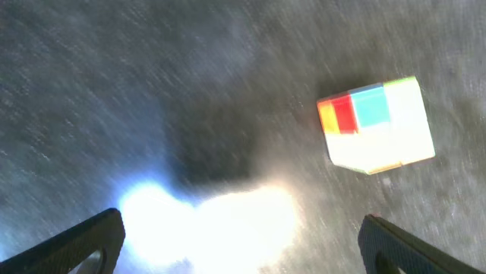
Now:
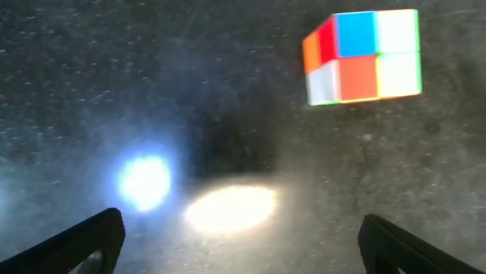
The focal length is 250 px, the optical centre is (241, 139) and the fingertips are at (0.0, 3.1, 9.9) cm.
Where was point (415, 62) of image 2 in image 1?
[426, 131]
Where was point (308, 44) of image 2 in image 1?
[326, 112]
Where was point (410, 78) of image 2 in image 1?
[424, 144]
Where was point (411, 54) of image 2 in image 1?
[422, 124]
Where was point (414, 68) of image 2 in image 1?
[426, 135]
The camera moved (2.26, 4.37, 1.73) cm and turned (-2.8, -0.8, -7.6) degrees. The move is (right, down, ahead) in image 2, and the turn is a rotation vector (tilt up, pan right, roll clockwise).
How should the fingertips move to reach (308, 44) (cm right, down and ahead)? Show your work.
In image 1: (326, 112)
Lens distortion: small
Without the rotation = (326, 112) rotated by (2.8, 0.8, 7.6) degrees = (334, 111)
Disparity in y = 111 - 44 = 67 px
Pixels from centre = 111 - 139 = -28 px
Depth = (focal length * move down - pixels from centre * move ahead) / disparity = (250 * 4.37 - (-28) * 1.73) / 67 = (1092.5 - (-48.44)) / 67 = 1140.94 / 67 = 17.0 cm
Right of the camera = (x - centre x) * depth / focal length = (308 - 241) * 17.0 / 250 = 4.6 cm
Down from the camera = (y - centre y) * depth / focal length = (44 - 139) * 17.0 / 250 = -6.5 cm
From the fingertips = (right, down, depth) - fingertips = (4.6, -6.5, 17.0) - (0.0, 3.1, 9.9) = (4.6, -9.6, 7.1) cm
Between the fingers? no
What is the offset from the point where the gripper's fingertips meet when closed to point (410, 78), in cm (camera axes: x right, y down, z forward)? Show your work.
In image 1: (424, 144)
Lens distortion: small
Without the rotation = (424, 144) rotated by (2.8, 0.8, 7.6) degrees = (428, 156)
Disparity in y = 156 - 78 = 78 px
Pixels from centre = 156 - 139 = 17 px
Depth = (focal length * move down - pixels from centre * move ahead) / disparity = (250 * 4.37 - 17 * 1.73) / 78 = (1092.5 - 29.41) / 78 = 1063.09 / 78 = 13.6 cm
Right of the camera = (x - centre x) * depth / focal length = (410 - 241) * 13.6 / 250 = 9.2 cm
Down from the camera = (y - centre y) * depth / focal length = (78 - 139) * 13.6 / 250 = -3.3 cm
From the fingertips = (right, down, depth) - fingertips = (9.2, -3.3, 13.6) - (0.0, 3.1, 9.9) = (9.2, -6.4, 3.7) cm
Between the fingers? no
